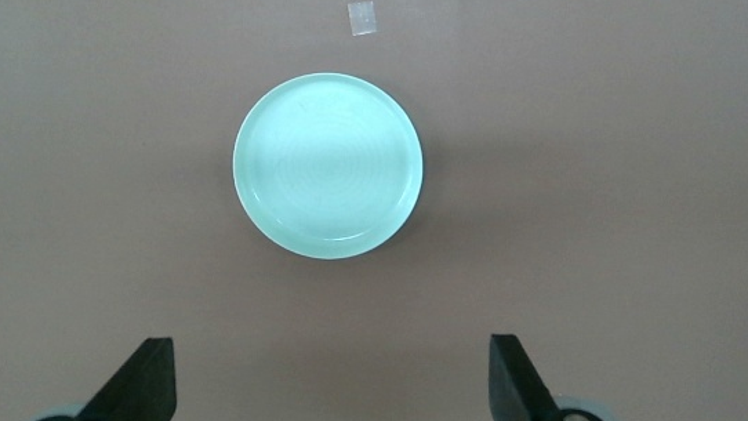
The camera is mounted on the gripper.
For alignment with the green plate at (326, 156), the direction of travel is left.
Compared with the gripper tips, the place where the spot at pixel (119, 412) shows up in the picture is lower.
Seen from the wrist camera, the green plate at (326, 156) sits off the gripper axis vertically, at 2 centimeters up.
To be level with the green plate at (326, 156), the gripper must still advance 37 centimeters.
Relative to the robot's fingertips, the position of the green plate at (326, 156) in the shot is higher.
